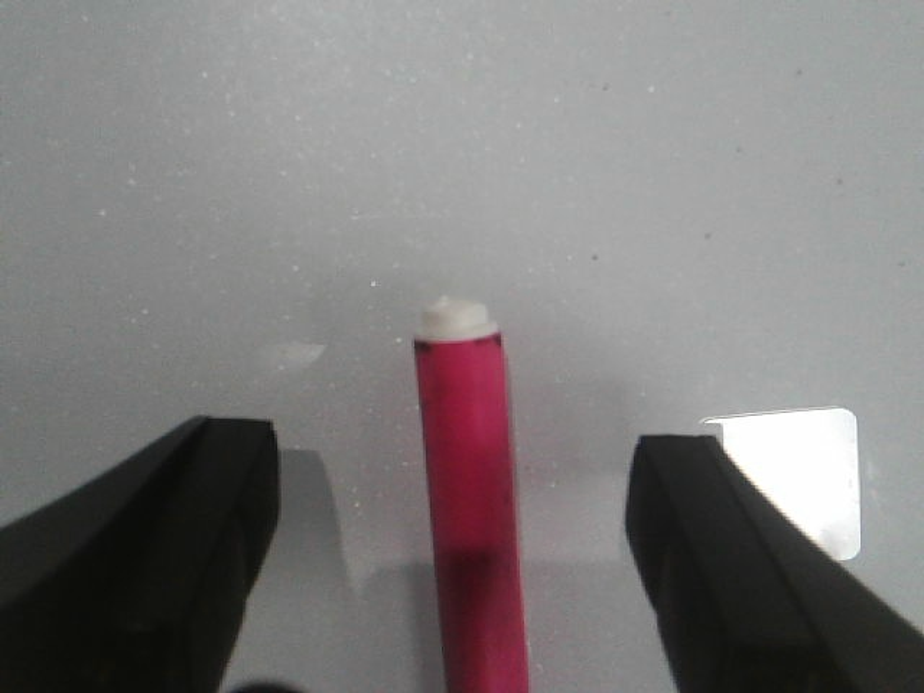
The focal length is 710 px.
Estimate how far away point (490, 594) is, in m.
0.124
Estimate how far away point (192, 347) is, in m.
0.131
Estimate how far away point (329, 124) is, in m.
0.128
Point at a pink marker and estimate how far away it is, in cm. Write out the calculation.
Location: (465, 490)
Edge pixels: (429, 502), (514, 494)
Apparent size = sqrt((514 - 429)**2 + (502 - 494)**2) = 85 px
Physical size ~ 1.5 cm
Distance = focal length * physical size / apparent size = 710 * 1.5 / 85 = 12.5 cm
